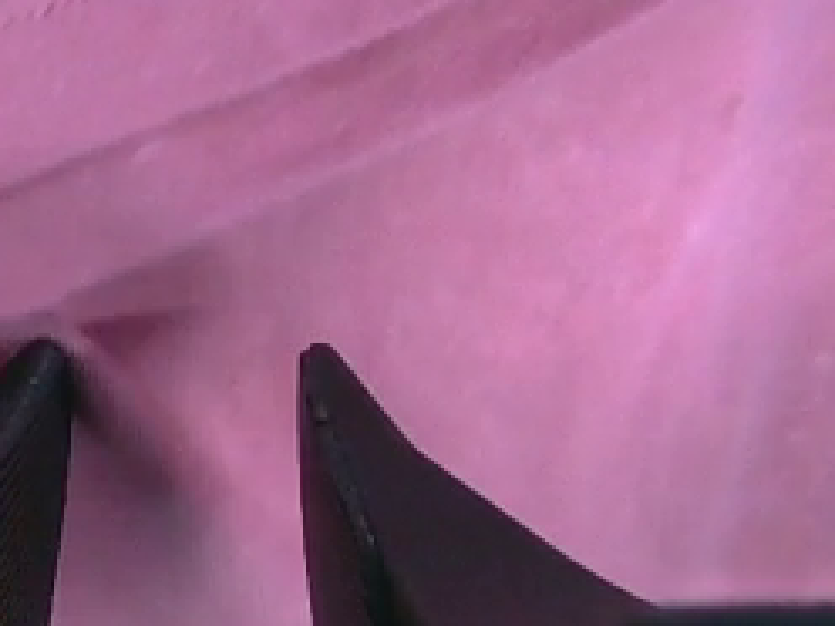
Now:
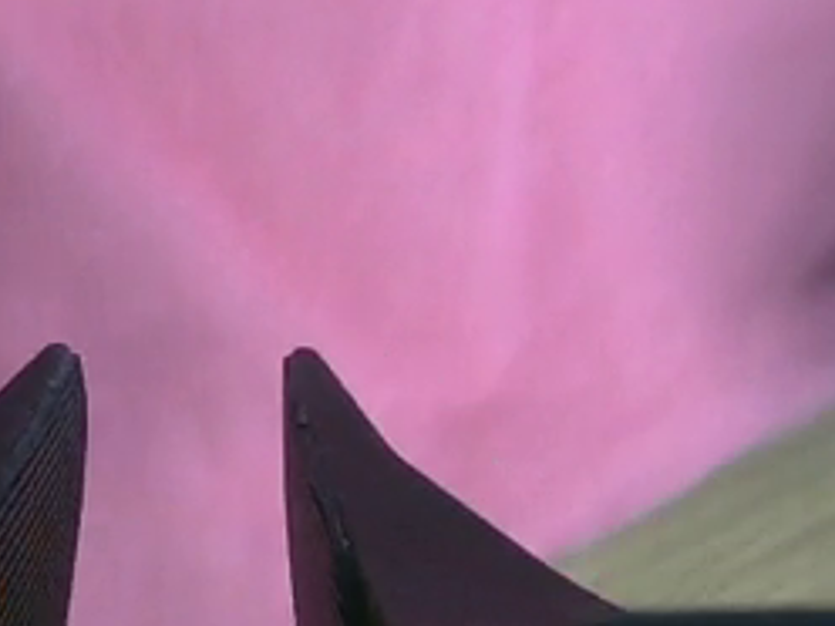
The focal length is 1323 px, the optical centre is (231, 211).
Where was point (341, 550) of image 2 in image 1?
on the gripper
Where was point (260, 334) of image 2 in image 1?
out of view
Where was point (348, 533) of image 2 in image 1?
on the gripper
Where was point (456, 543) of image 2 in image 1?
on the gripper
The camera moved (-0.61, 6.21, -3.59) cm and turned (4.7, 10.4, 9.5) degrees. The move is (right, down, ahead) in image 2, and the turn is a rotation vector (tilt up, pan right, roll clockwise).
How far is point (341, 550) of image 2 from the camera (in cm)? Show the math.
Same point in image 1: it moves with the camera, so can't triangulate
Estimated depth ≈ 8.9 cm
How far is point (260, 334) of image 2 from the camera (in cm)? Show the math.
Same point in image 1: out of view, so can't triangulate
Estimated depth ≈ 21.9 cm
